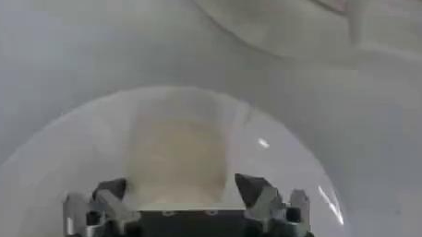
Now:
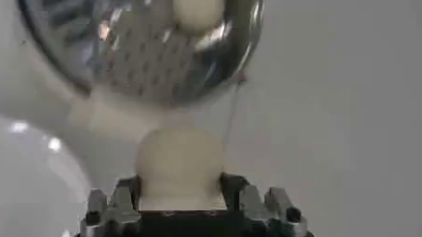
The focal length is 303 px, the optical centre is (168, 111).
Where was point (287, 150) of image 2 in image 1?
out of view
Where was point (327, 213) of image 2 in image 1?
out of view
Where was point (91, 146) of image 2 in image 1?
[309, 122]
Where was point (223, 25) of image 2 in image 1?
out of view
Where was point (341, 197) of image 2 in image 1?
out of view
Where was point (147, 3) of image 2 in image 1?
out of view
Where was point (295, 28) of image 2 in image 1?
out of view
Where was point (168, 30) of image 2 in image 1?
out of view
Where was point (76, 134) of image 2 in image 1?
[281, 105]
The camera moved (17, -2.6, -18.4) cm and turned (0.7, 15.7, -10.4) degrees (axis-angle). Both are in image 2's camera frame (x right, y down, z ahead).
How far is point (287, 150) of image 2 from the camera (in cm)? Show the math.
Same point in image 1: out of view, so can't triangulate
Depth ≈ 71.7 cm
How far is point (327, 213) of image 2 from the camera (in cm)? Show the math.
Same point in image 1: out of view, so can't triangulate
Depth ≈ 77.0 cm
